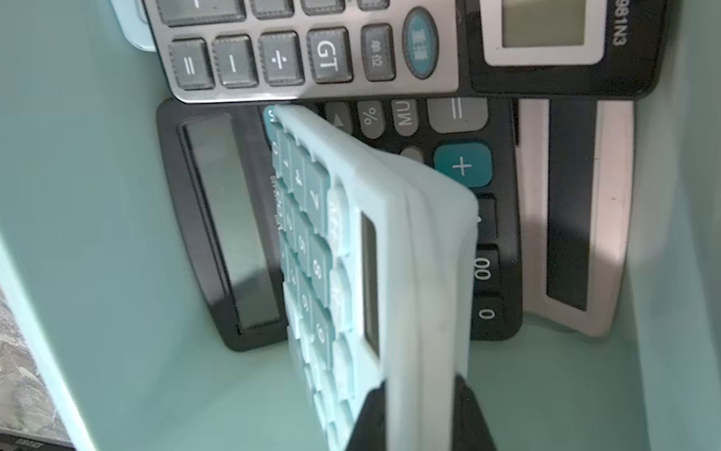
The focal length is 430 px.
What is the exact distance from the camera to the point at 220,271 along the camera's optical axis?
0.680 feet

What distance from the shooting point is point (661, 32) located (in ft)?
0.32

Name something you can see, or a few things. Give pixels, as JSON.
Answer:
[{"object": "light teal calculator", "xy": [359, 246]}]

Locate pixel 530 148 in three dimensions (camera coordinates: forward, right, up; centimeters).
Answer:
(14.9, 6.3, 2.7)

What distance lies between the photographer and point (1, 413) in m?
0.61

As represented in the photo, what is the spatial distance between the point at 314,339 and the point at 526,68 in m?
0.10

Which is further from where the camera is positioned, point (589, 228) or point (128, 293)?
point (128, 293)

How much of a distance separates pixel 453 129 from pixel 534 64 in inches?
1.50

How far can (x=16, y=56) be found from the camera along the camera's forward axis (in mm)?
144

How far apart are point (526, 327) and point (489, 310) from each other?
2.3 cm

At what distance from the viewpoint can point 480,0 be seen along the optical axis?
0.12 metres

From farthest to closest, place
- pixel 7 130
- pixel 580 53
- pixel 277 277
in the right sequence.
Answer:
1. pixel 277 277
2. pixel 7 130
3. pixel 580 53

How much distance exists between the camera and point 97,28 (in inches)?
6.35

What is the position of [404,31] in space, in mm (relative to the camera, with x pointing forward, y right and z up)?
(128, 14, 57)

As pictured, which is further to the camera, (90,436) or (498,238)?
(90,436)

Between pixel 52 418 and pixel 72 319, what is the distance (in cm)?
48.1

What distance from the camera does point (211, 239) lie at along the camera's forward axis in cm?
20.2

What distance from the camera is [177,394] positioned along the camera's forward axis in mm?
204
